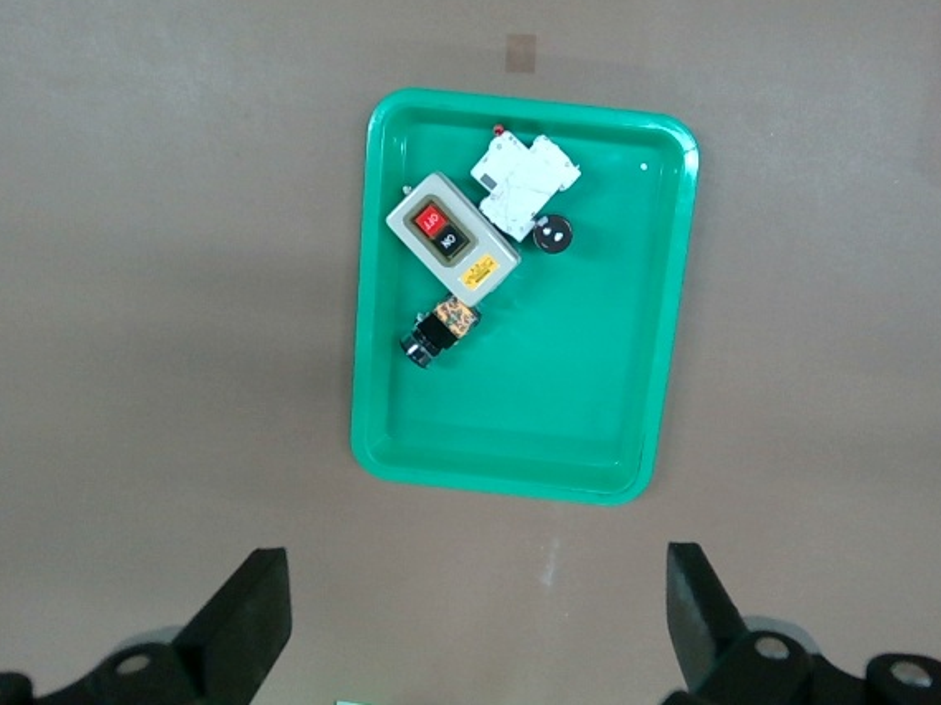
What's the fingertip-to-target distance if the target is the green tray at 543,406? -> ~410 millimeters.
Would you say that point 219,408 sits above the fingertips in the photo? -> Yes.
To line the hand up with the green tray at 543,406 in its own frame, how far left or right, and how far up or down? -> Right 29 millimeters, then down 55 millimeters.
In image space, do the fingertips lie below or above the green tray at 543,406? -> Below.
